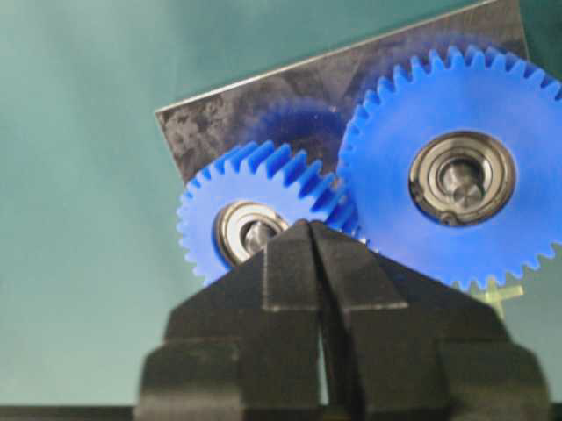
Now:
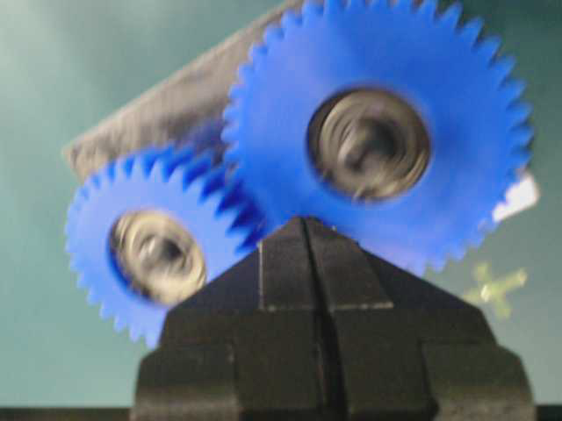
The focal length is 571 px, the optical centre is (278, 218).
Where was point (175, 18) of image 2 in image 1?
[284, 11]
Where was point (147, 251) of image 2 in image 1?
[252, 235]
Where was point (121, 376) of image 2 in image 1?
[144, 315]
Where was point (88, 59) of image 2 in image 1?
[189, 27]
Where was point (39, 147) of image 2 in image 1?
[118, 97]
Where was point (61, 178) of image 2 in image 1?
[132, 129]
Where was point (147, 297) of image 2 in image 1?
hidden
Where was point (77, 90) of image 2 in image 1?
[171, 54]
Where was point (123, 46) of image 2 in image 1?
[227, 24]
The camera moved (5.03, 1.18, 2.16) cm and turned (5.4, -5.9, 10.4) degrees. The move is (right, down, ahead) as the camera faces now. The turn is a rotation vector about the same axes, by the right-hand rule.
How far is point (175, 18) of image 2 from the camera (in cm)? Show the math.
Same point in image 1: (284, 11)
Lens distortion: small
Corrected for the turn = (284, 11) rotated by (-5.4, 5.9, -10.4) degrees = (310, 66)
Shift in x = 310 - 175 = 135 px
Pixels from centre = 310 - 278 = 32 px
Depth = (focal length × move right - pixels from centre × move ahead) / shift = (571 × 5.03 - 32 × 2.16) / 135 = (2872.13 - 69.12) / 135 = 2803.01 / 135 = 20.8 cm
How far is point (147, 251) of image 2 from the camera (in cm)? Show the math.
Same point in image 1: (252, 235)
Lens distortion: small
Corrected for the turn = (252, 235) rotated by (-5.4, 5.9, -10.4) degrees = (319, 288)
Shift in x = 319 - 147 = 172 px
Pixels from centre = 319 - 278 = 41 px
Depth = (focal length × move right - pixels from centre × move ahead) / shift = (571 × 5.03 - 41 × 2.16) / 172 = (2872.13 - 88.56) / 172 = 2783.57 / 172 = 16.2 cm
